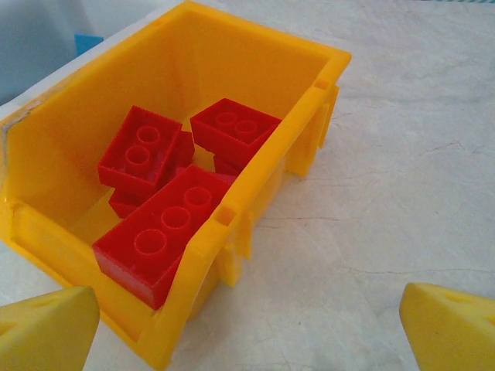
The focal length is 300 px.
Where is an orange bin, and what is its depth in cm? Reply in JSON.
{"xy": [309, 93], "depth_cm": 15.0}
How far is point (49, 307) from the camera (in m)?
0.075
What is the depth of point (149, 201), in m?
0.136
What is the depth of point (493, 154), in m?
0.225
